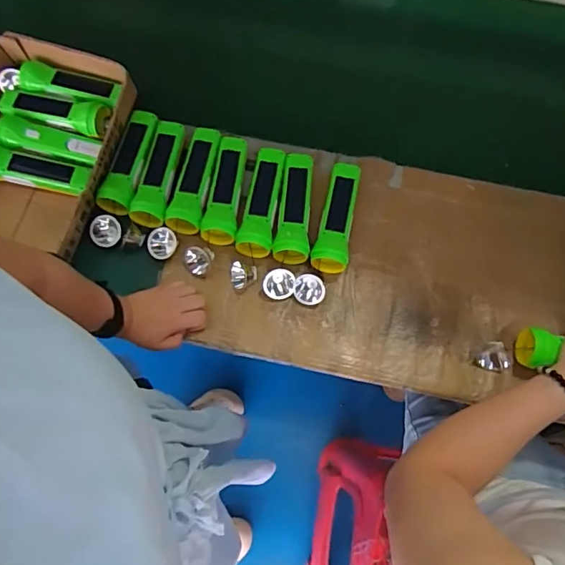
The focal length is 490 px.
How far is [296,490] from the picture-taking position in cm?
130.7

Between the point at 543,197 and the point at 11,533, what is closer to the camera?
the point at 11,533

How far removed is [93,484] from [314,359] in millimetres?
454

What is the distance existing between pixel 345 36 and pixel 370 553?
862mm

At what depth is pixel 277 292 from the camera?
678 mm

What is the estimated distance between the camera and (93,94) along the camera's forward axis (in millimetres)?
724

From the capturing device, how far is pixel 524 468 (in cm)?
72.5

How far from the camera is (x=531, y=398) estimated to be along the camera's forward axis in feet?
1.849

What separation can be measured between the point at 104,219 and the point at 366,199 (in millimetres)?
377

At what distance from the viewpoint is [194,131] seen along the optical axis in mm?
727

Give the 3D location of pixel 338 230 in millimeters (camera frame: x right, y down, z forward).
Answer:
(77, -72, 672)

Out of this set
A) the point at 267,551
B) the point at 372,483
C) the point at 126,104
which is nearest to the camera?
the point at 126,104

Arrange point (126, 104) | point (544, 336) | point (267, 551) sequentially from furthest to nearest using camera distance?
point (267, 551)
point (126, 104)
point (544, 336)

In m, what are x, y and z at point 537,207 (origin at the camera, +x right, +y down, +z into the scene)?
(0.385, -0.114, 0.739)

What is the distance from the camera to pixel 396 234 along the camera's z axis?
0.710m

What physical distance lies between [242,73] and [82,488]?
2.230ft

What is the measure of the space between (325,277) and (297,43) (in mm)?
380

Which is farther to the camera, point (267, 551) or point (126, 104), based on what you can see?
point (267, 551)

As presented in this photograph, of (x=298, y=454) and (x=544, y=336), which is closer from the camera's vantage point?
(x=544, y=336)

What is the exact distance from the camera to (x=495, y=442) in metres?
0.545

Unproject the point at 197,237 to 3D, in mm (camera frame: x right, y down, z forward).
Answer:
(-124, -65, 704)

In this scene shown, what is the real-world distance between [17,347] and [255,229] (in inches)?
17.84

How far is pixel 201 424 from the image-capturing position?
0.622 metres
